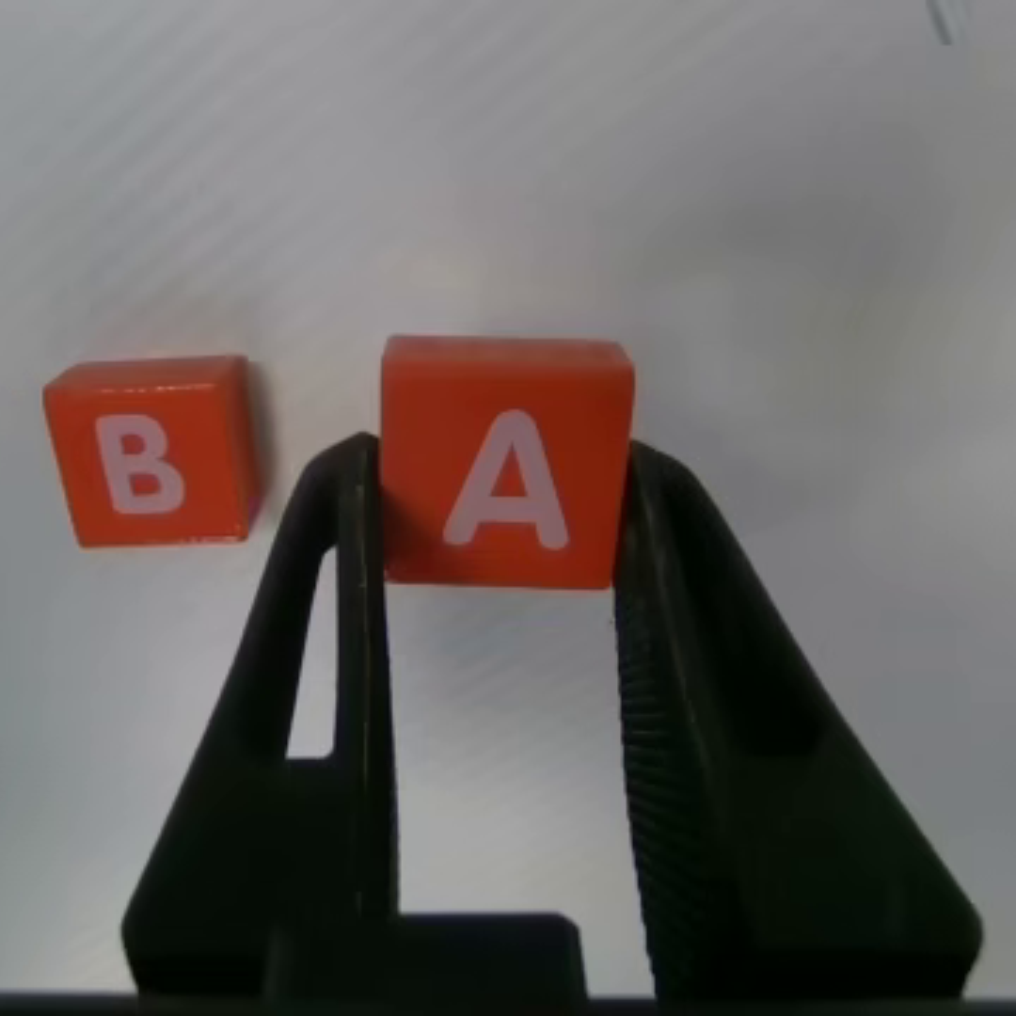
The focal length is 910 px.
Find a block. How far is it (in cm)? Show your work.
Position in the image: (500, 407)
Opposite edges: (383, 460), (625, 465)
Span in pixels = sqrt((625 - 383)^2 + (465 - 460)^2) = 242 px
Real span ≈ 2.9 cm
Distance = focal length * real span / span in pixels = 910 * 2.9 / 242 = 10.9 cm
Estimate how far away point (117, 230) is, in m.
0.150
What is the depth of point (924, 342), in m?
0.152
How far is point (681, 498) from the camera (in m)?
0.107
